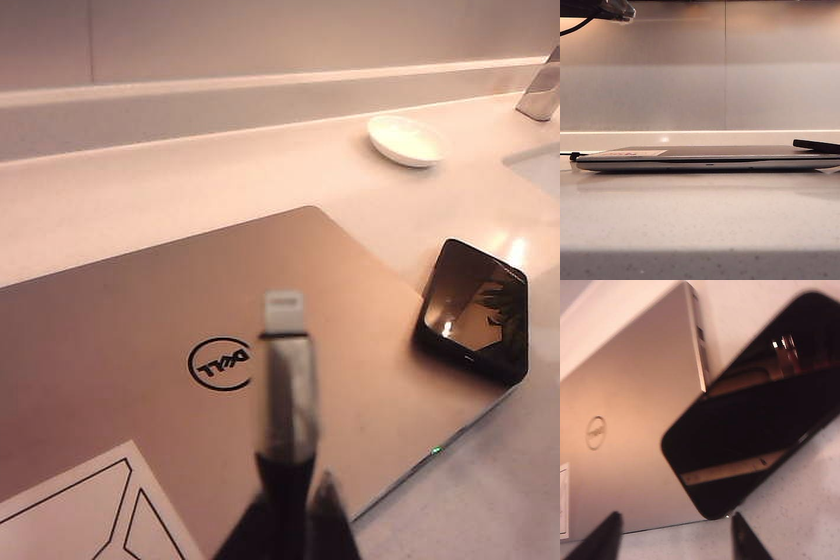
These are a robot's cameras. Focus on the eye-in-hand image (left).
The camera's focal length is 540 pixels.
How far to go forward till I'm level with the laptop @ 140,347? Approximately 0.186m.
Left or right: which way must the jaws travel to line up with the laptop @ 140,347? Confirmed: left.
